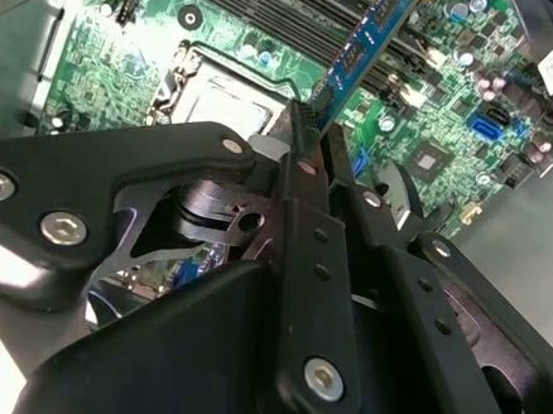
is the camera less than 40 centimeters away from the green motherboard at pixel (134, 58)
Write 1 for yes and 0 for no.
1
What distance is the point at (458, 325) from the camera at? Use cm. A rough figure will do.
Approx. 9 centimeters
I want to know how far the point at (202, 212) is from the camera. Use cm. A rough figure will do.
Approx. 11 centimeters
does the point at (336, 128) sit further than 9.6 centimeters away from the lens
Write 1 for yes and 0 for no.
1
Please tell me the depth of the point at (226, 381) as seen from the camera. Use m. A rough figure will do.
Approx. 0.07 meters
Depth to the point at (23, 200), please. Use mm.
Approx. 73 millimeters
